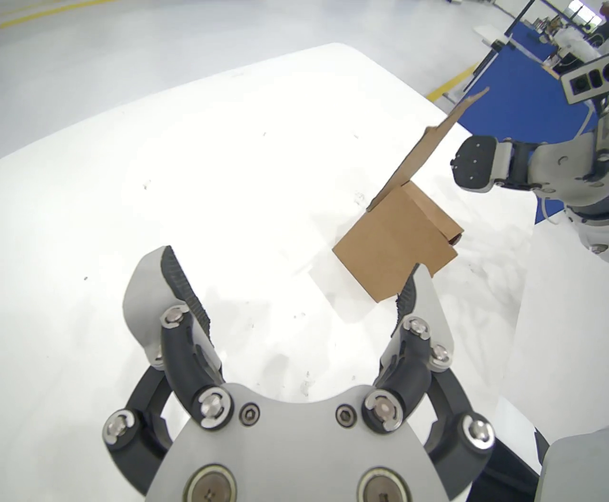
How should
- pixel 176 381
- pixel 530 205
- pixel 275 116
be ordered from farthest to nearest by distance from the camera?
pixel 530 205, pixel 275 116, pixel 176 381

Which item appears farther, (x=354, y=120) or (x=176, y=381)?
(x=354, y=120)

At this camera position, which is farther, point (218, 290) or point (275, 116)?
point (275, 116)

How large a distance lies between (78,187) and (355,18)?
3.770 metres

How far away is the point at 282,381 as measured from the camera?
0.661ft

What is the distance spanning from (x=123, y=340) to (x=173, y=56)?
1970mm

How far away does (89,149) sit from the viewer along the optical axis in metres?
0.247

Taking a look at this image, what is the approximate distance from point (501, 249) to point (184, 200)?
47.6 cm

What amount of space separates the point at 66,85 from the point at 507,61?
79.44 inches

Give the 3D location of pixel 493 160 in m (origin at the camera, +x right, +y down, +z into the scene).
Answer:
(0.197, -0.097, 0.217)

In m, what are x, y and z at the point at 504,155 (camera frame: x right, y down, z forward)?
(0.206, -0.100, 0.212)

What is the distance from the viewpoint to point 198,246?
0.234 meters

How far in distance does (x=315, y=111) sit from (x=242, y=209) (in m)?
0.246

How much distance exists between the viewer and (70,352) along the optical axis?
169 mm

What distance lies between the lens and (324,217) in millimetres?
293

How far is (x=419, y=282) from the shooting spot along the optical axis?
0.105 meters

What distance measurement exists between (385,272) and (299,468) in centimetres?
21.0

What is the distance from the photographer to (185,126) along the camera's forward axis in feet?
0.975

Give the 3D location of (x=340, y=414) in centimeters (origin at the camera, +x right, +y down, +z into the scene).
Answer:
(1.2, 4.2, 6.0)

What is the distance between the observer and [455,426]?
0.063m

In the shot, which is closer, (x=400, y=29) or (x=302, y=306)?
(x=302, y=306)

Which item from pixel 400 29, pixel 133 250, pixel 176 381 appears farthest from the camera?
pixel 400 29

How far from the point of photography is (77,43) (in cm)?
125.0
